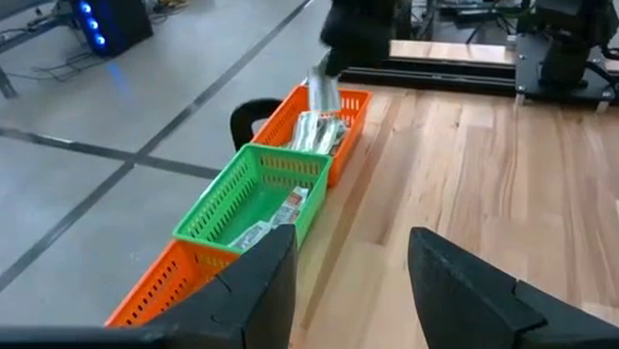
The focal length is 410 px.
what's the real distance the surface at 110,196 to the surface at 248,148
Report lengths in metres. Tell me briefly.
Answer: My estimate is 1.65 metres.
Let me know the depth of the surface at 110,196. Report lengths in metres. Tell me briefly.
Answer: It's 1.90 metres away.
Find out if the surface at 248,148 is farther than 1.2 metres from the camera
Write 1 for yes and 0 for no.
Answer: 0
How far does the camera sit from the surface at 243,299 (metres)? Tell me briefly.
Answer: 0.07 metres, roughly.
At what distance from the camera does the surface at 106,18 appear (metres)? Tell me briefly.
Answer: 3.06 metres or so.
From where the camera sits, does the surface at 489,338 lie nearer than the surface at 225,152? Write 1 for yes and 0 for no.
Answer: 1
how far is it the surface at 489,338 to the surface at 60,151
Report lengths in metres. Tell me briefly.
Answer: The distance is about 2.60 metres.
